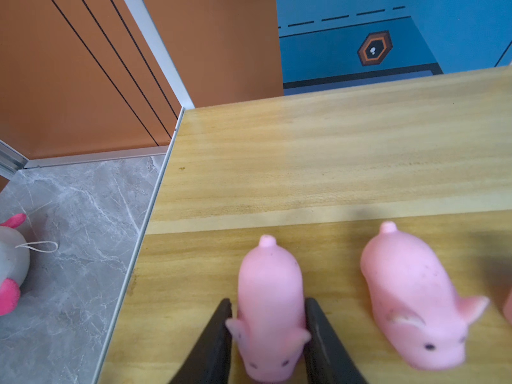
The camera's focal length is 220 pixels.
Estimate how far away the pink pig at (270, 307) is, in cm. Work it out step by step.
Real size: about 2.6 cm
Endpoints: (237, 313), (304, 303)
Apparent size = sqrt((304 - 237)^2 + (313 - 303)^2) = 68 px
Distance = focal length * real size / apparent size = 220 * 2.6 / 68 = 8.4 cm
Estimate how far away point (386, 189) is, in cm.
13.0
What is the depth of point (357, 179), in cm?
13.6
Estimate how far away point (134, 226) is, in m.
0.336
